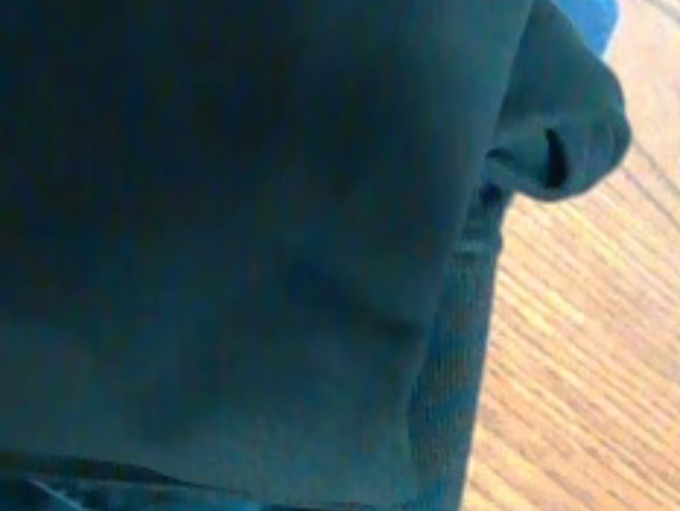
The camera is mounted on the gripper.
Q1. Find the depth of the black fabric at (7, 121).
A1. The black fabric at (7, 121) sits 16.1 cm from the camera.

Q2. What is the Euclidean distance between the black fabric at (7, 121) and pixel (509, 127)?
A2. The distance separating the black fabric at (7, 121) and pixel (509, 127) is roughly 10.7 cm.

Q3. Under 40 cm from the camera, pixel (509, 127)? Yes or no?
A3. Yes

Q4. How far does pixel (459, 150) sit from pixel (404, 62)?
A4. In the real scene, pixel (404, 62) and pixel (459, 150) are separated by 2.2 cm, point to point.

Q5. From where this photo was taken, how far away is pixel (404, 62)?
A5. Pixel (404, 62) has a depth from the camera of 19.1 cm.

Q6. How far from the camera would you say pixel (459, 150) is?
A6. The distance between the lens and pixel (459, 150) is 20.0 cm.

